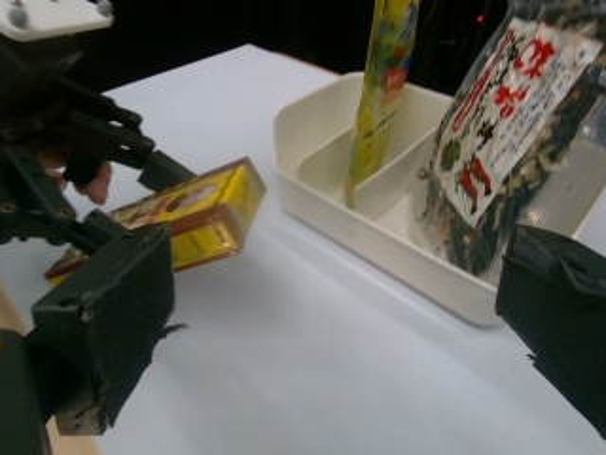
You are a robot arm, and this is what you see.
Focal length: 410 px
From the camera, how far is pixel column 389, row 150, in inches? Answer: Depth: 16.5 in.
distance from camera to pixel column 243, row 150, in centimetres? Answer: About 46.7 cm.
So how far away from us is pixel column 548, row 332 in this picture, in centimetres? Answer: Approximately 7.9 cm.
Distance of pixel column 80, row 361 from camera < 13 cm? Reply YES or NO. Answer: YES
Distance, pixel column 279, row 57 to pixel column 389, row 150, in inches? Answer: About 13.7 in, straight-line.
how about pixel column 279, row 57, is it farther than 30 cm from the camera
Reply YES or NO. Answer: YES
